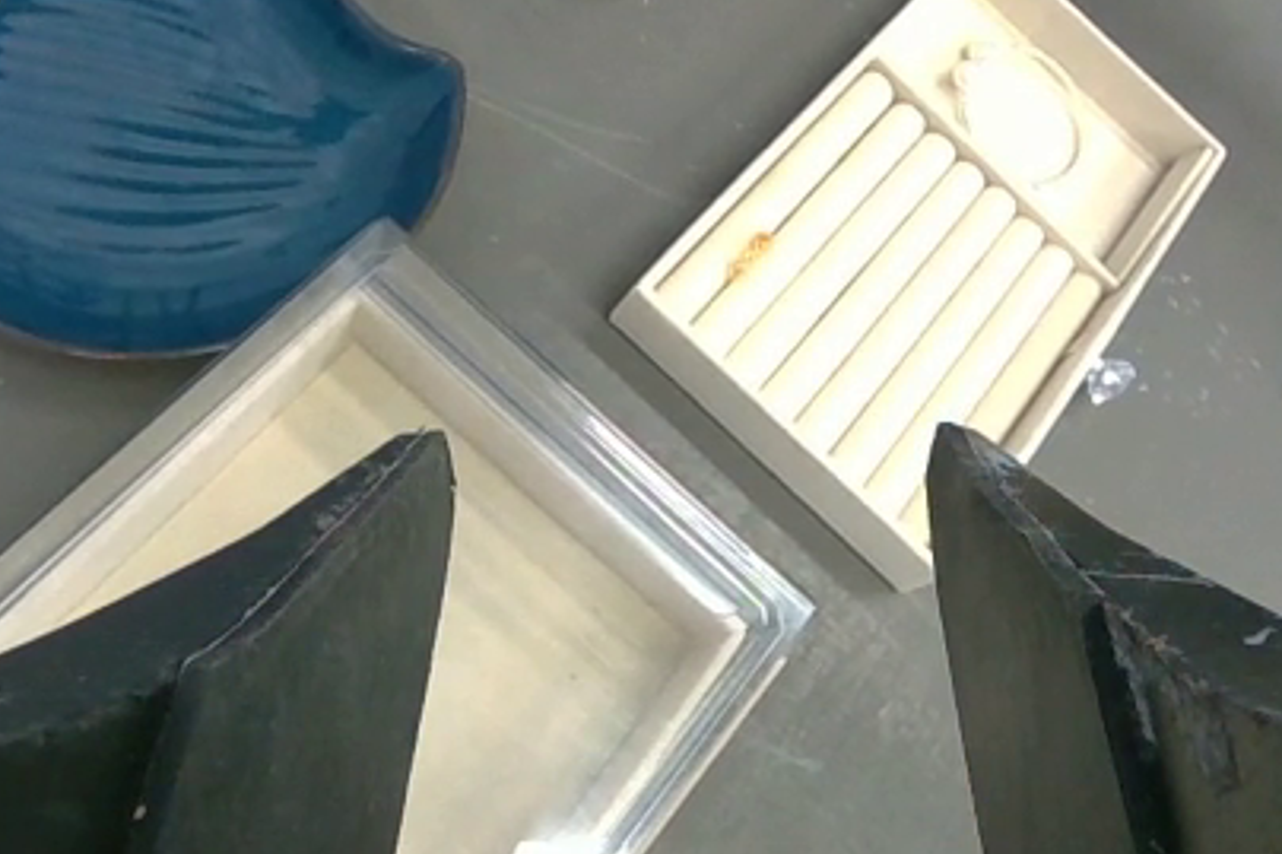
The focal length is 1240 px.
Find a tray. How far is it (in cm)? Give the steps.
Position in the image: (953, 230)
Edge pixels: (798, 121), (1078, 383)
Apparent size = √((1078 − 798)² + (383 − 121)²) = 383 px
Actual size ≈ 13.4 cm
Distance from the camera = focal length × actual size / apparent size = 1240 × 13.4 / 383 = 43.4 cm
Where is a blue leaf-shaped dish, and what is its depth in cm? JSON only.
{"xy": [77, 71], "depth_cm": 36.4}
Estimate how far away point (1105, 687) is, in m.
0.086
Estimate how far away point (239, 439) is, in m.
0.303
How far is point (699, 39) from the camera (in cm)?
46.0
